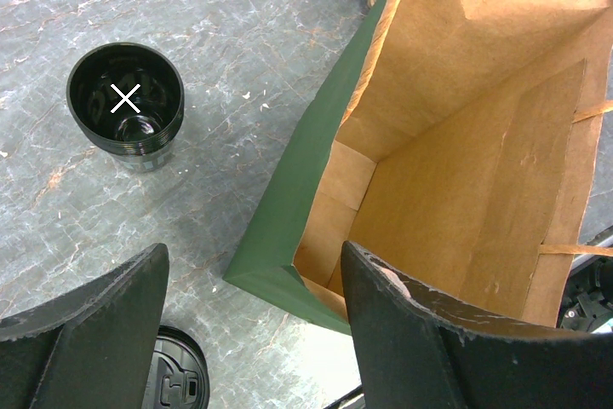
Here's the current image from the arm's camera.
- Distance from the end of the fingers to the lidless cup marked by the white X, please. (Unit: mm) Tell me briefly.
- Approximately 272 millimeters.
